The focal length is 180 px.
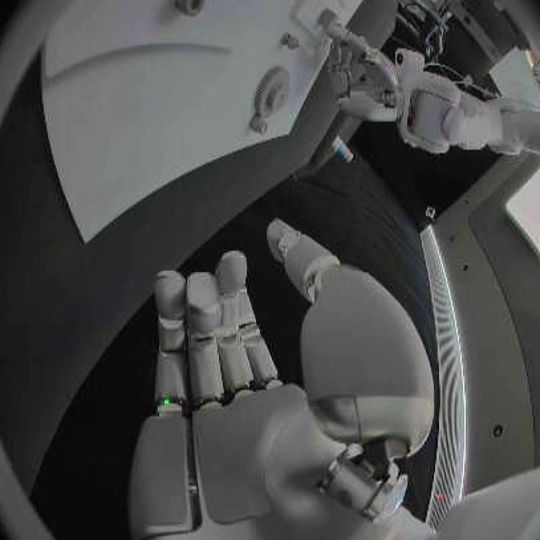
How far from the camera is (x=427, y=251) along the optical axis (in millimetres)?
2001

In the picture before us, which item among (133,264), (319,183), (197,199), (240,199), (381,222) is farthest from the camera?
(381,222)

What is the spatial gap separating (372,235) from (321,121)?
1004 millimetres

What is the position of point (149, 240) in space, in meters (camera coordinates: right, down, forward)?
(-0.151, -0.031, 0.197)

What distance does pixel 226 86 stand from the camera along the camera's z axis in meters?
0.14

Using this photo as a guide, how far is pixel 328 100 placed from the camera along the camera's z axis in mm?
403

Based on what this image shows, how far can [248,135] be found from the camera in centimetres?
22.6

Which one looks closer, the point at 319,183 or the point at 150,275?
the point at 150,275

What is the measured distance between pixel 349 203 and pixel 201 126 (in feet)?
4.22

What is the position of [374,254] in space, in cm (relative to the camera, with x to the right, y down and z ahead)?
(77.4, -10.3, 119.3)

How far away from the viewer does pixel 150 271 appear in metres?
0.23

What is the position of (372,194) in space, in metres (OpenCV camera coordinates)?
(0.973, -0.600, 1.510)

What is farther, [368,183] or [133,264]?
[368,183]

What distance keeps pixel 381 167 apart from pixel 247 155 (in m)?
2.38

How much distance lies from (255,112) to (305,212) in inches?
31.06

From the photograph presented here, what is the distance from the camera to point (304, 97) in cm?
27.2

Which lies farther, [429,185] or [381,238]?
[429,185]

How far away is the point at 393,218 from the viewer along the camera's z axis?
1632 mm

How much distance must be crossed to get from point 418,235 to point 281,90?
2.88 metres

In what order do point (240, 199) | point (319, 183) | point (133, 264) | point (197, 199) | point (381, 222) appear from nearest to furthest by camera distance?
point (133, 264)
point (197, 199)
point (240, 199)
point (319, 183)
point (381, 222)

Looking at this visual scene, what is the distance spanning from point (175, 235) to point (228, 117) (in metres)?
0.15

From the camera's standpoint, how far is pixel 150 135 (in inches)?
4.30

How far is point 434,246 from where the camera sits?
191.2cm
